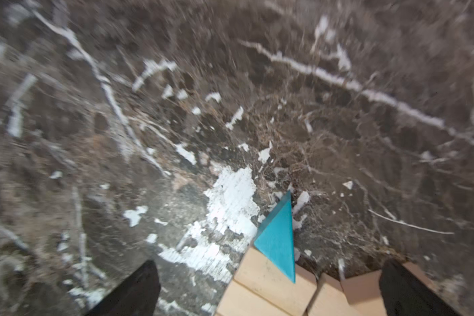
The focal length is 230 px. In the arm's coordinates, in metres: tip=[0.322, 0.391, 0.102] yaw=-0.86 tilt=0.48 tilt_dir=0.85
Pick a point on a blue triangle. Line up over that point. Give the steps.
Blue triangle: at (275, 237)
Where the gripper would land: (277, 222)
Offset right in the picture ≈ -0.002 m
Offset up in the picture ≈ -0.010 m
Picture right, in the arm's axes = (cos(yaw), sin(yaw)) = (cos(-0.86), sin(-0.86)) = (0.652, -0.758)
Picture up, in the arm's axes = (-sin(yaw), cos(yaw)) = (0.758, 0.652)
Move = offset right · picture right + offset up · picture up = -0.002 · (0.652, -0.758) + (-0.010) · (0.758, 0.652) = (-0.009, -0.005) m
Goal = tip + move = (0.322, 0.391) + (-0.009, -0.005) = (0.313, 0.386) m
Distance to move = √((-0.009)² + (-0.005)²) = 0.010 m
Lined up before moving (within 0.02 m)? 0.010 < 0.02, so yes
